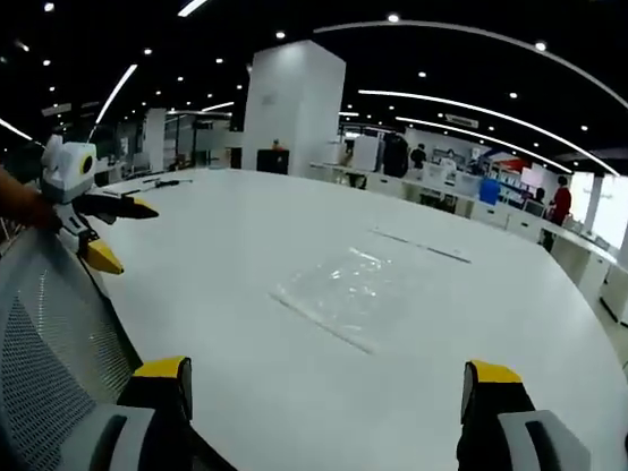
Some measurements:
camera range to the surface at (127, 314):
0.24 metres
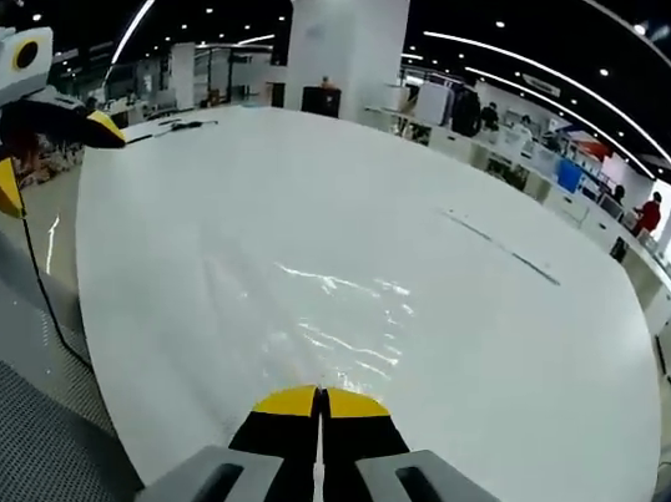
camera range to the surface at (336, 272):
0.31 metres
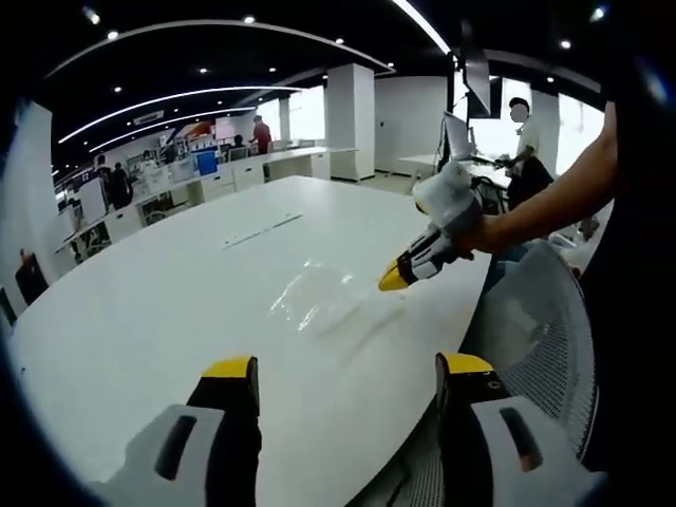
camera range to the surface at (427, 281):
0.42 metres
